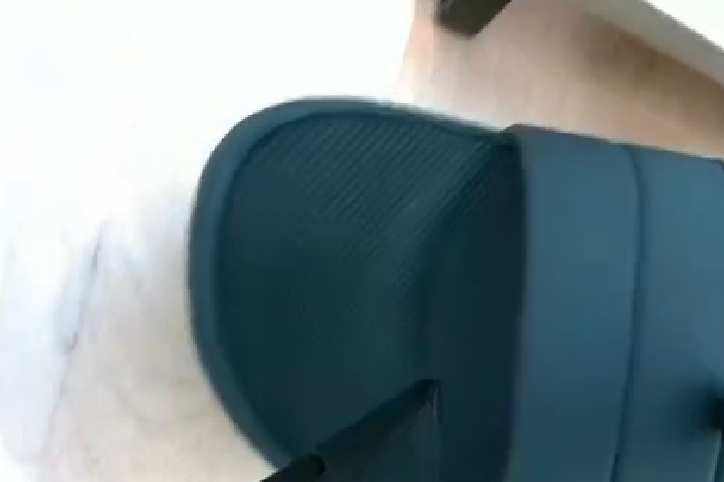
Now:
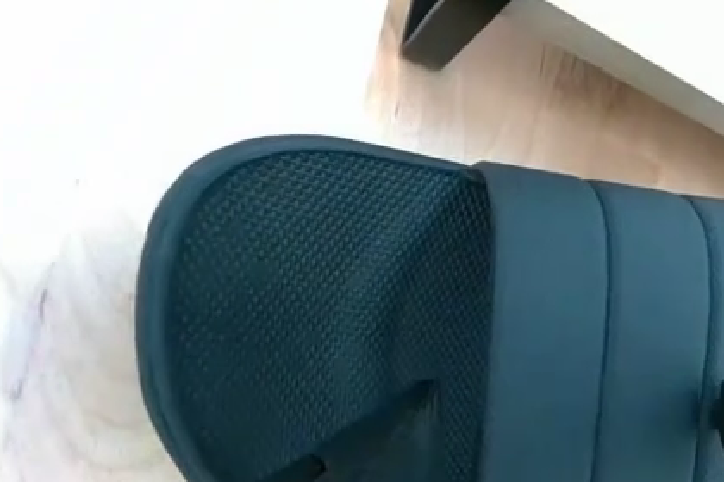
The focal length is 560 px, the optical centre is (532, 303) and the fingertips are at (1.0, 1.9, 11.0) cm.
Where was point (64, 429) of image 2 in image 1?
[115, 382]
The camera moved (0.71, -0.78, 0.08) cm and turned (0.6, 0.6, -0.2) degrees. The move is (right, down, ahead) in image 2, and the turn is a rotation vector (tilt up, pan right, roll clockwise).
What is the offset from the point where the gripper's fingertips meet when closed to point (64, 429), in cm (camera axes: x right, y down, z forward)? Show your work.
Same point in image 1: (115, 382)
Lens distortion: small
Without the rotation = (115, 382) rotated by (-0.6, -0.6, 0.2) degrees = (105, 387)
Shift in y = 387 - 429 = -42 px
Pixels from centre = 387 - 303 = 84 px
Depth = (focal length · move down - pixels from centre · move ahead) / shift = (560 · (-0.78) - 84 · 0.08) / (-42) = (-436.8 - 6.72) / (-42) = -443.52 / (-42) = 10.6 cm
Right of the camera = (x - centre x) · depth / focal length = (64 - 532) · 10.6 / 560 = -8.9 cm
Down from the camera = (y - centre y) · depth / focal length = (429 - 303) · 10.6 / 560 = 2.4 cm
From the fingertips = (right, down, depth) - fingertips = (-8.9, 2.4, 10.6) - (1.0, 1.9, 11.0) = (-9.9, 0.5, -0.4) cm
Between the fingers? no
